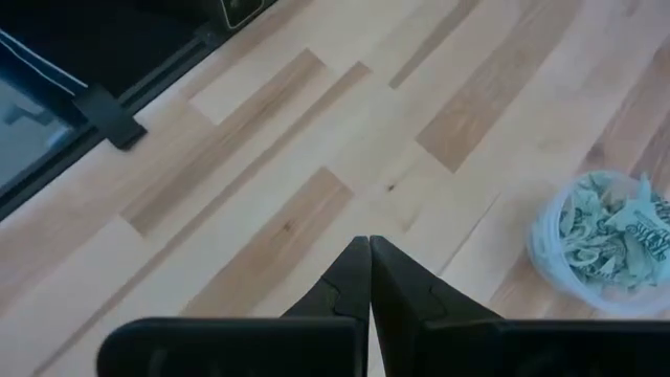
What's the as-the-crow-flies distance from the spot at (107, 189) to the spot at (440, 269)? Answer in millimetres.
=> 274 millimetres or so.
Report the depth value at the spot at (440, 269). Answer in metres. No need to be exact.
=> Depth: 0.28 metres.
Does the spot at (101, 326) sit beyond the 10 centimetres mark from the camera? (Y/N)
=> Y
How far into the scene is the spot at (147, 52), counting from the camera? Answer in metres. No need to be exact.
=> 0.30 metres or so.
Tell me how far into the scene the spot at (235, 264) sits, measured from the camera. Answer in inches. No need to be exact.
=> Around 10 inches.
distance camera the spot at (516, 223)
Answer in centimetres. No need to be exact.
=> The depth is 30 centimetres.
